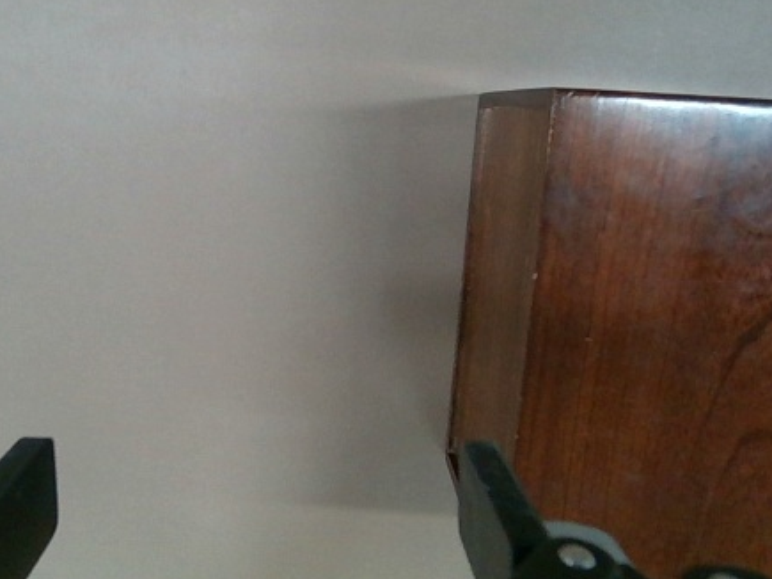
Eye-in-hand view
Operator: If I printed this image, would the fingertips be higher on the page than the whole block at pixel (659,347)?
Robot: No.
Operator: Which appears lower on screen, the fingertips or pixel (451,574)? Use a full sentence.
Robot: In the photo, pixel (451,574) appears lower than the fingertips.
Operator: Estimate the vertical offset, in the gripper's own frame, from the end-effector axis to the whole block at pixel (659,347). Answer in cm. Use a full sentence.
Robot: The gripper's vertical error to the whole block at pixel (659,347), expressed in its own frame, is 4.2 cm down.
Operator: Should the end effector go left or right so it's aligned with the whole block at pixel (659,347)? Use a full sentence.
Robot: Aligning the TCP with the whole block at pixel (659,347) requires a shift to the right.
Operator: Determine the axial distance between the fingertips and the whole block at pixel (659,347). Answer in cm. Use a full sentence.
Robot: In the pointing direction, the distance still to close between the jaws and the whole block at pixel (659,347) is 26.0 cm.
